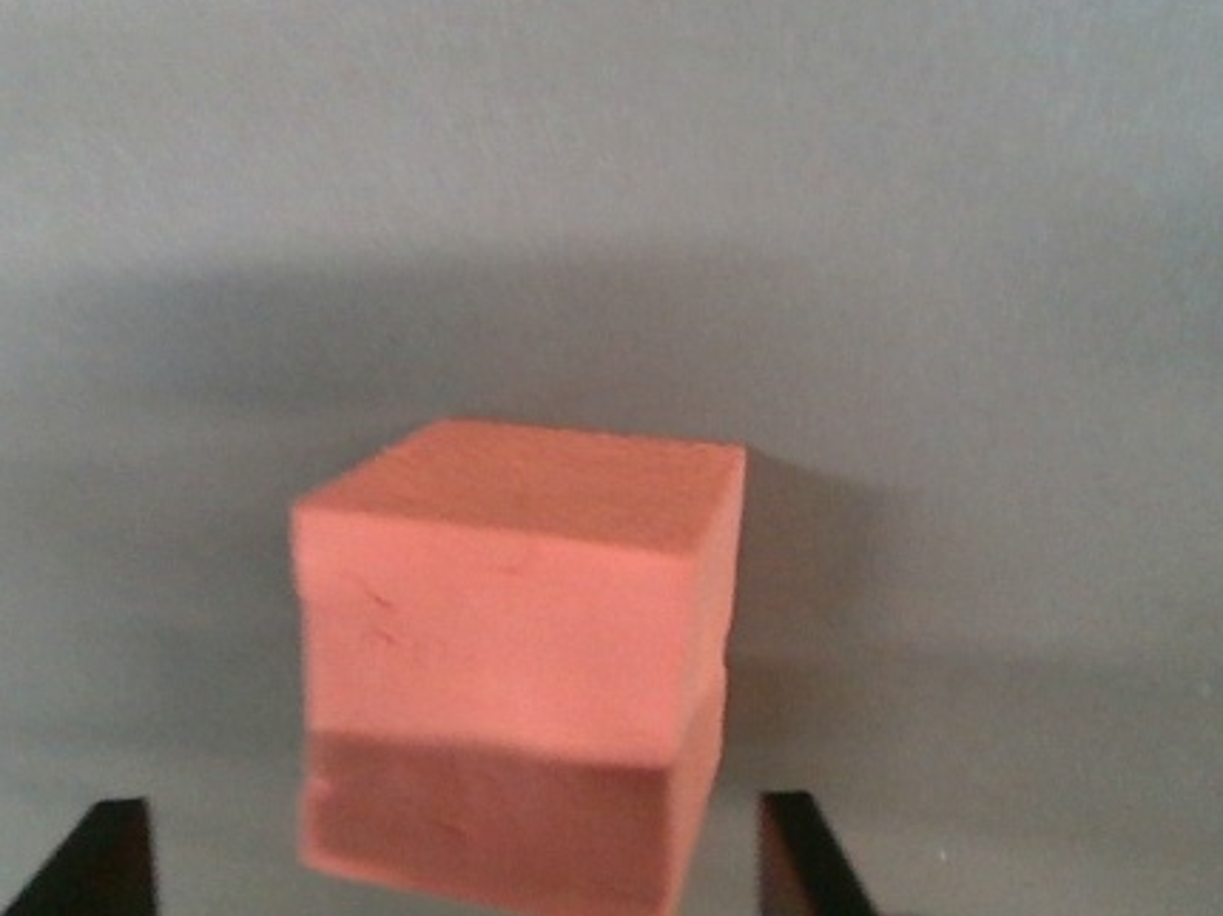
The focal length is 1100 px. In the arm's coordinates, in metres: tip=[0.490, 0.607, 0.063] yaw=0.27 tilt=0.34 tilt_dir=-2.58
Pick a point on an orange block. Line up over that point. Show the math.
Orange block: at (507, 675)
Where the gripper would land: (458, 820)
Gap right in the image ≈ 0.011 m
Gap up in the image ≈ 0.028 m
Image right, in the arm's axes = (cos(yaw), sin(yaw)) = (cos(0.27), sin(0.27)) = (0.964, 0.267)
Image up, in the arm's axes = (-sin(yaw), cos(yaw)) = (-0.267, 0.964)
Move = gap right × image right + gap up × image up = 0.011 × (0.964, 0.267) + 0.028 × (-0.267, 0.964) = (0.003, 0.030) m
Target = tip + move = (0.490, 0.607) + (0.003, 0.030) = (0.493, 0.637) m
Length of the move = √(0.003² + 0.030²) = 0.030 m
Lined up to begin with (within 0.02 m)? 0.030 ≥ 0.02, so no
